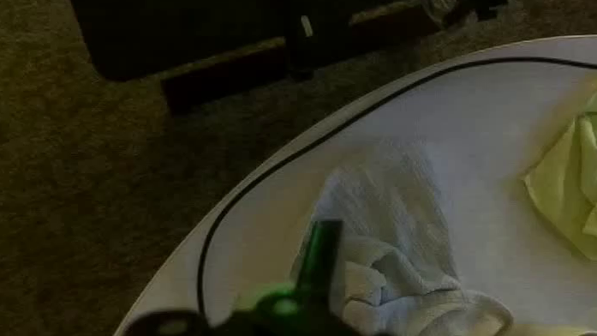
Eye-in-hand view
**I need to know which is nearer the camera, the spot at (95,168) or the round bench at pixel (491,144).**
The round bench at pixel (491,144), I think.

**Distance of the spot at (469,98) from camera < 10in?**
No.

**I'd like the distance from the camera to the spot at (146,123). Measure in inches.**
That's 55.9in.

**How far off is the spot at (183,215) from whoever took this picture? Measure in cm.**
Estimated at 141.7cm.

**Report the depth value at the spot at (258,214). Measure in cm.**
About 70.3cm from the camera.

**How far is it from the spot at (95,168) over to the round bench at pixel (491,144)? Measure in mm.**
I'd say 957mm.

